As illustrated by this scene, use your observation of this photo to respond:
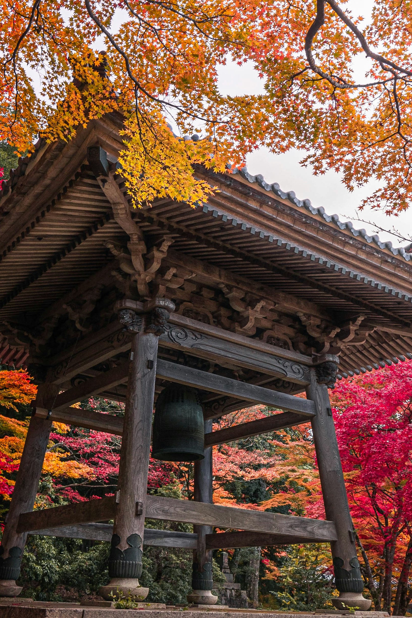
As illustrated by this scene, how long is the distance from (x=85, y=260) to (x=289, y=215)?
226 cm

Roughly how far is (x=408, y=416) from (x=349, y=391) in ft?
4.50

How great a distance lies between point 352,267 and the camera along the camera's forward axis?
647 cm

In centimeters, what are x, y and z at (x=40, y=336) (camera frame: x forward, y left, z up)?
(786, 211, -32)

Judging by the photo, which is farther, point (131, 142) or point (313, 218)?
point (313, 218)

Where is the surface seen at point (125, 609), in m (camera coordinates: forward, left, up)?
(4.46, 0.57, -2.06)

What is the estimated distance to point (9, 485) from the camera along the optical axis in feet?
31.9

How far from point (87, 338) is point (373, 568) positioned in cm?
720

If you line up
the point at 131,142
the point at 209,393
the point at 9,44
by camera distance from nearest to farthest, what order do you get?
the point at 131,142
the point at 9,44
the point at 209,393

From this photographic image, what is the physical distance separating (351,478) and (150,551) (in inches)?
289

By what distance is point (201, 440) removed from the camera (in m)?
7.08

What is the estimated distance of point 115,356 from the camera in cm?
714

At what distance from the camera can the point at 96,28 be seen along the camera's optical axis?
216 inches

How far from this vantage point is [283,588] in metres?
14.0

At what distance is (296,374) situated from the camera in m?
7.23

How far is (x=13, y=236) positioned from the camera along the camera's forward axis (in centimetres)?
610

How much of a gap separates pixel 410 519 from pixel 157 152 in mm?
6626

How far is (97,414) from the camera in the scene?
7997 millimetres

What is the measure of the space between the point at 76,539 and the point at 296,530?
217 inches

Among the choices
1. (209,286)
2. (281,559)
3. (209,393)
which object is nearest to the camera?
(209,286)

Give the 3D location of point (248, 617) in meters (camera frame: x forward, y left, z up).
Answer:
(4.94, -0.31, -2.32)

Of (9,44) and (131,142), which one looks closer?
(131,142)

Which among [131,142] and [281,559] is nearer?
[131,142]
